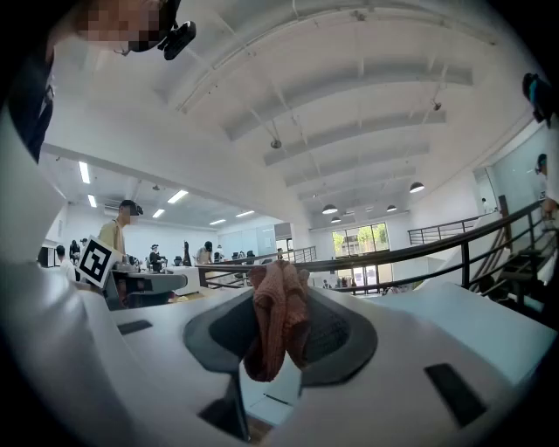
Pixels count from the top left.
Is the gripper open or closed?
The gripper looks closed, with its jaws brought together.

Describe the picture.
A fisheye view from a gripper holding a reddish-brown cloth in a large white room with a curved ceiling, dark railings, and several people in the background.

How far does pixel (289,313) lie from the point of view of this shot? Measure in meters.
0.07

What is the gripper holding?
It is holding a reddish-brown cloth.

